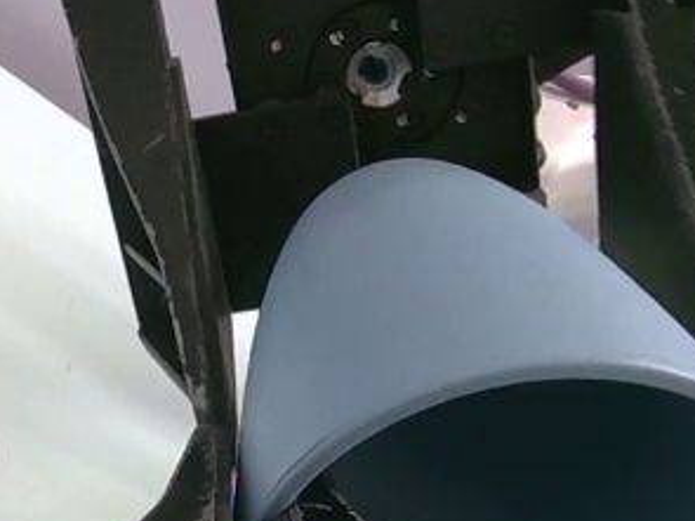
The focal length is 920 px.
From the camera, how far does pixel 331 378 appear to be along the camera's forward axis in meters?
0.111

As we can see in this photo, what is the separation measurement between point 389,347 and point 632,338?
2.8 cm

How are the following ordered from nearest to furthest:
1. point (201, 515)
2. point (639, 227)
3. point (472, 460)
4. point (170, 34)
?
point (201, 515)
point (472, 460)
point (639, 227)
point (170, 34)

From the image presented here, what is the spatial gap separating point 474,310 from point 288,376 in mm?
26

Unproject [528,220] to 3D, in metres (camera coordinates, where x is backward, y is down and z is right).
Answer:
(-0.145, -0.006, 0.028)

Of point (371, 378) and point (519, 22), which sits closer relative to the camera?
point (371, 378)

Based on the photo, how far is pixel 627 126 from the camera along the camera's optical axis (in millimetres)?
197

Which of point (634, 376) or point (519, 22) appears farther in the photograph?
point (519, 22)

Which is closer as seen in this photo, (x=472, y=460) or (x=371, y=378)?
(x=371, y=378)

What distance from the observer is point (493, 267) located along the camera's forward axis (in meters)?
0.124

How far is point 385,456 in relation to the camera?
172mm

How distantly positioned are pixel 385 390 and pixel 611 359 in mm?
24

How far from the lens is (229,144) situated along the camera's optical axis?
0.705 ft

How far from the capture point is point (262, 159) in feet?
0.709

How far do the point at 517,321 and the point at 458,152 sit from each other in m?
0.126

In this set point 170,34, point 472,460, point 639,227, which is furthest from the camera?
point 170,34

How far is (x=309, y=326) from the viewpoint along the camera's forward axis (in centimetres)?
13.0

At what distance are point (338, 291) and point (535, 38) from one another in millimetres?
107

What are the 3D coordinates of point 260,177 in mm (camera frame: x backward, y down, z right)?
(-217, -20, -22)

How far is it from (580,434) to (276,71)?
0.112 metres

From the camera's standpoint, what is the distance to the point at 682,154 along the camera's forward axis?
0.186 meters

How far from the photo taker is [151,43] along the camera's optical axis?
0.184m

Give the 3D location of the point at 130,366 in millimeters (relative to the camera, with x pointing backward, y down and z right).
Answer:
(-651, 77, -162)
